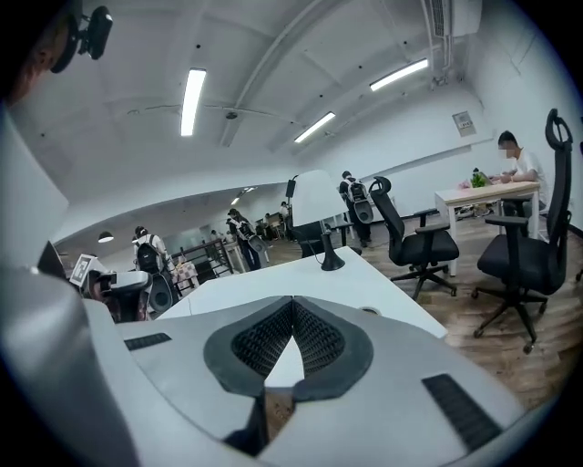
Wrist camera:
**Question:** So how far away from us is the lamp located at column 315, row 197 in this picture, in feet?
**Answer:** 1.5

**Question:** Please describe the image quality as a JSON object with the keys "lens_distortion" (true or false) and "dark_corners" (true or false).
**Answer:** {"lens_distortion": true, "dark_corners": true}

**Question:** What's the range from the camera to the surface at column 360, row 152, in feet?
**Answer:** 11.3

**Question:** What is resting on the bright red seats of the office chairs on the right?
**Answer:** The chairs are black, not red, and their seats appear empty.

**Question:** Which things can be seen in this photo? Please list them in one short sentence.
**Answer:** The photo shows a gripper, white and light-coloured tables, office chairs, several people, ceiling lights and a wood-look floor.

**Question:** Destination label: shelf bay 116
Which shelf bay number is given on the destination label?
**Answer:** Shelf bay 116

